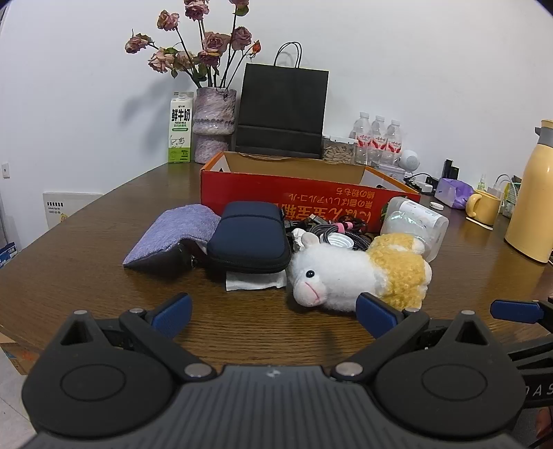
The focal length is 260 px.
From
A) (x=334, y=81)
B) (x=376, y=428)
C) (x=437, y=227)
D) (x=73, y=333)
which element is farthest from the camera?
(x=334, y=81)

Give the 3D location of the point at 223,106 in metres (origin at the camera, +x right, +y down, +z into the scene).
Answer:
(-0.155, -0.375, 0.703)

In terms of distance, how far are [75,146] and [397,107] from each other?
132.2 cm

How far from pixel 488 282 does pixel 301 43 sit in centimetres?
87.5

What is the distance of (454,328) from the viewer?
0.07 m

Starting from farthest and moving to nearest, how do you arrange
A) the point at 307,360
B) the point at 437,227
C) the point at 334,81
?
the point at 334,81 → the point at 437,227 → the point at 307,360

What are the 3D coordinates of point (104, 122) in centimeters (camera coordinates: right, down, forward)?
(-68.2, -43.4, 80.1)

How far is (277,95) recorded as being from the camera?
2.302 ft

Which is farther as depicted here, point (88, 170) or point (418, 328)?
point (88, 170)

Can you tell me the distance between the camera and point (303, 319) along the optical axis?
203 millimetres

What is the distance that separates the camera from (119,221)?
335mm

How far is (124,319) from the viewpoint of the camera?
0.08m

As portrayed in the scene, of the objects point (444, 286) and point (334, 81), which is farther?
point (334, 81)

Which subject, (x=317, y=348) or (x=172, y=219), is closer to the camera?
(x=317, y=348)

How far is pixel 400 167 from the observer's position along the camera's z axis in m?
0.85

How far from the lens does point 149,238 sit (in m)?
0.23

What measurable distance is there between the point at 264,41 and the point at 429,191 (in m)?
0.78

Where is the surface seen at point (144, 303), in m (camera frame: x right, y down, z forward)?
(-0.111, 0.062, 0.195)

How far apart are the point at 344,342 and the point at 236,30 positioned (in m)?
0.76

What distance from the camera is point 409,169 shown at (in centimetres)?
83.5

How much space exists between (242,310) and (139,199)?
0.34 m

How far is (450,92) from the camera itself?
760mm

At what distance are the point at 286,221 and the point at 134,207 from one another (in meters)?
0.26
